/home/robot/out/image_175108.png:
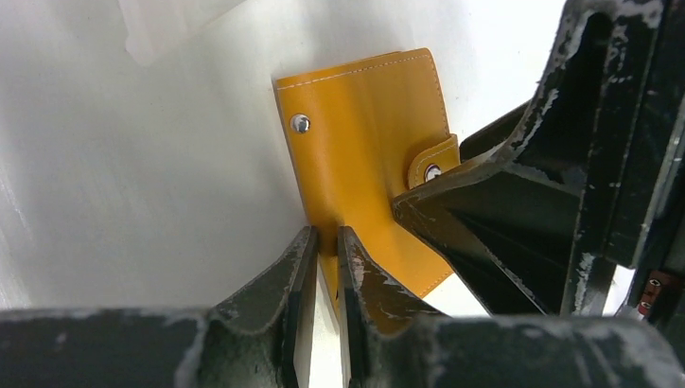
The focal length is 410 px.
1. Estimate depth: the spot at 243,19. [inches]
4.9 inches
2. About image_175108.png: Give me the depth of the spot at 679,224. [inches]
3.4 inches
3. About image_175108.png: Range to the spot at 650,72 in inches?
2.6 inches
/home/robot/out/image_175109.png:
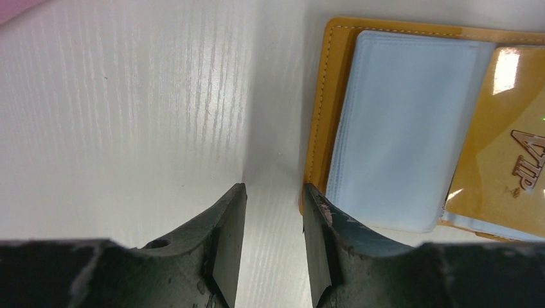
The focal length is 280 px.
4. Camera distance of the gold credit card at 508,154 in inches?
5.2 inches
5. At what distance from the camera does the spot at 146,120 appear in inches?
5.6 inches
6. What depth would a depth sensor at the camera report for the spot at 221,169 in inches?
6.0 inches
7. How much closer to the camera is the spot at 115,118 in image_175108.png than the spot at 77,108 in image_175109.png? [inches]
1.6 inches
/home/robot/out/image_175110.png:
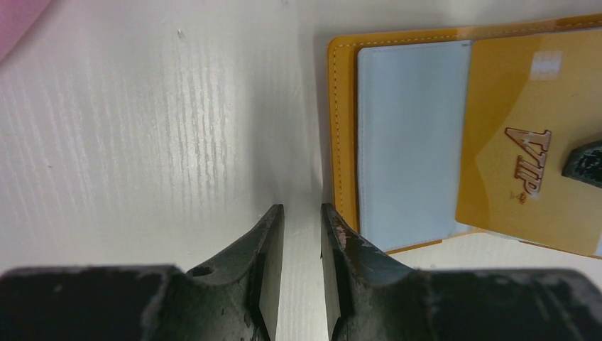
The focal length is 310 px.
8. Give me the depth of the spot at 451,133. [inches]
5.6 inches
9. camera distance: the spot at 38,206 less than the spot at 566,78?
no
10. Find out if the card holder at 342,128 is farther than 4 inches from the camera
yes
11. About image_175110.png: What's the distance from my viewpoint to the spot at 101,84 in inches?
4.9 inches
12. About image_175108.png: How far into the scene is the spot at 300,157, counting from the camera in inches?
5.4 inches
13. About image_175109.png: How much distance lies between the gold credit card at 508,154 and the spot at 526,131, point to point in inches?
0.5 inches
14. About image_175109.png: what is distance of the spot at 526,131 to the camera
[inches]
5.0 inches
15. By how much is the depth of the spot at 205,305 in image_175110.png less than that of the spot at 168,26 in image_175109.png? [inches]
3.2 inches
